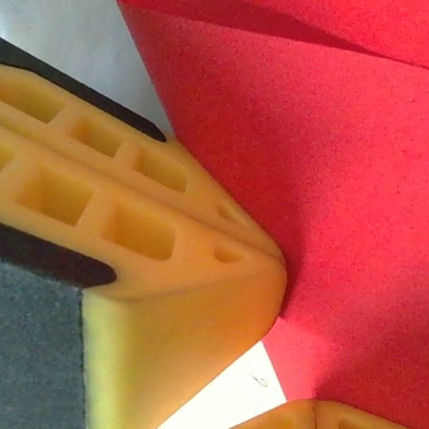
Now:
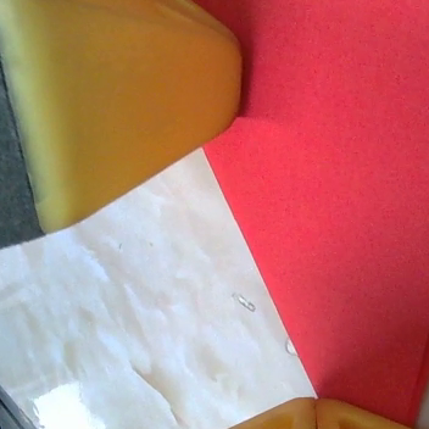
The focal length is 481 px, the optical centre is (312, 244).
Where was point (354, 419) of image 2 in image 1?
on the gripper
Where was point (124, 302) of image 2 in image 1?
hidden
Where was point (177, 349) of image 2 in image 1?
hidden
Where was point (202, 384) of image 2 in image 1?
out of view
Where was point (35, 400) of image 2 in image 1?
hidden
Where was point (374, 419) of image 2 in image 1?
on the gripper
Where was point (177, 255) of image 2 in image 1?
hidden
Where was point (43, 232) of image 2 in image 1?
moved
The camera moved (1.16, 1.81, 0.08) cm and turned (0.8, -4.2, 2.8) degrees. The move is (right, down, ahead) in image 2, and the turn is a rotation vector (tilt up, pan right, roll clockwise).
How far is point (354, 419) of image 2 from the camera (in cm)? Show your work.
Match in image 1: it moves with the camera, so can't triangulate
Depth by eye ≈ 8.1 cm
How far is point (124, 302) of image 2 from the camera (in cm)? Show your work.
Match in image 1: hidden, so can't triangulate
Depth by eye ≈ 13.9 cm
